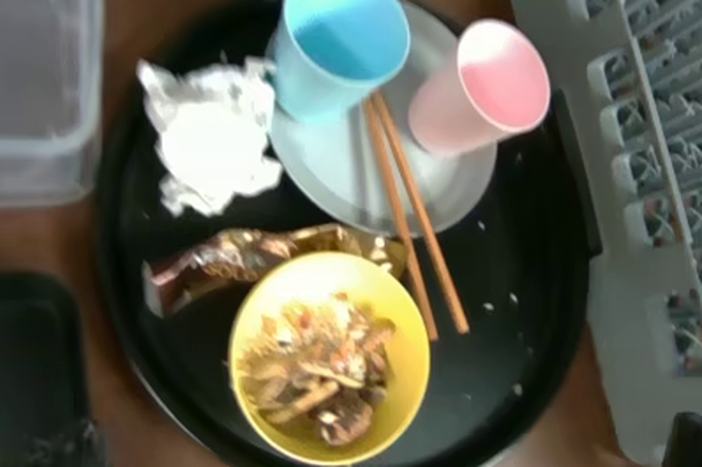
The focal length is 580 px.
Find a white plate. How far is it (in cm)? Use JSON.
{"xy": [325, 154], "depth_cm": 40.1}
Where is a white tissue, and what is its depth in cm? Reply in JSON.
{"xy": [207, 104], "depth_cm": 32.2}
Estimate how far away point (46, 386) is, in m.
0.300
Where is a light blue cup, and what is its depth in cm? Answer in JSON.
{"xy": [344, 29], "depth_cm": 36.5}
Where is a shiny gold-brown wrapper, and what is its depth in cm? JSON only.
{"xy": [238, 254], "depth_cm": 34.3}
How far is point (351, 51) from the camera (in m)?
0.373
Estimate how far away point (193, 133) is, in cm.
32.2
